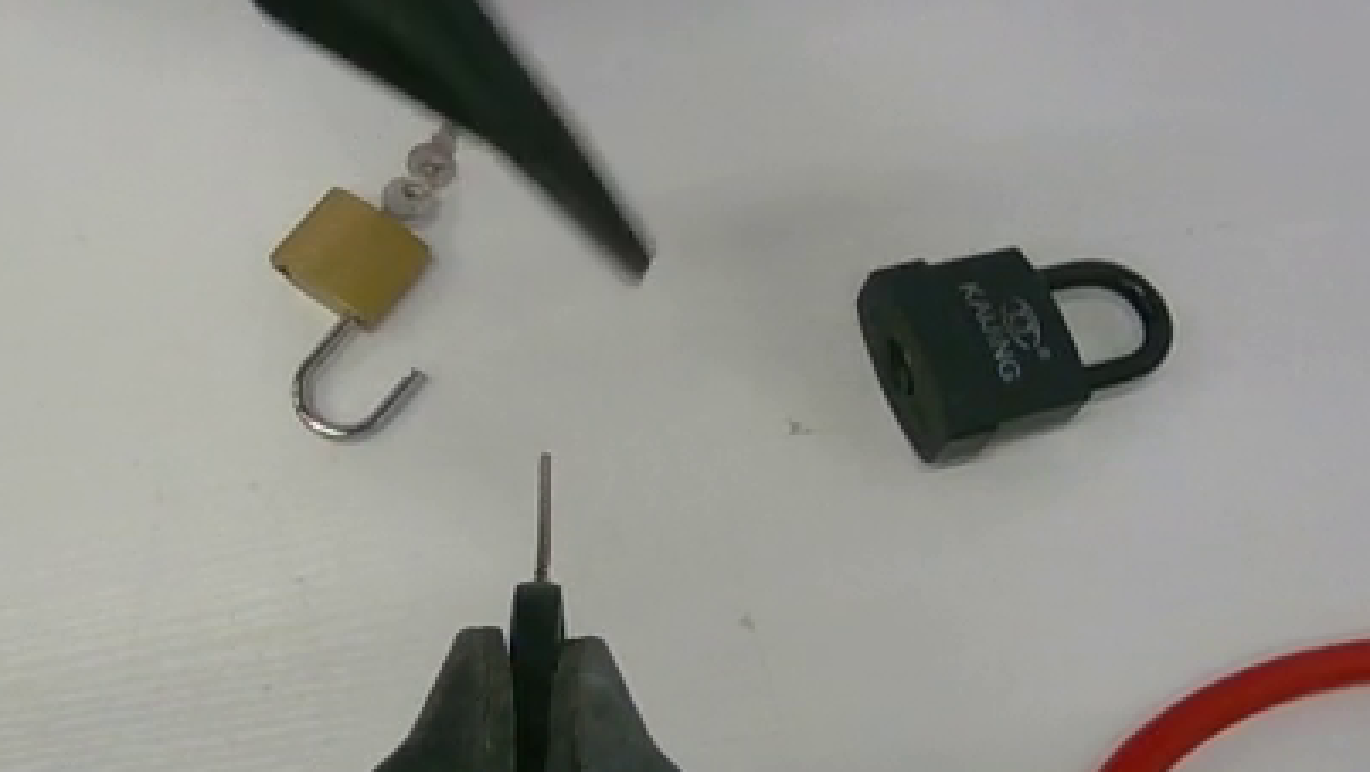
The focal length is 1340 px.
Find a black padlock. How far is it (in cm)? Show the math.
Location: (967, 338)
Endpoints: (988, 256), (1054, 420)
Size in the image = sqrt((1054 - 988)^2 + (420 - 256)^2) = 177 px
True size ≈ 5.2 cm
Distance = focal length * true size / size in the image = 1340 * 5.2 / 177 = 39.4 cm
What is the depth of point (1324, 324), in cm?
40.5
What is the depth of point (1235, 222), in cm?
41.8
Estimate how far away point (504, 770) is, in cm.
10.4
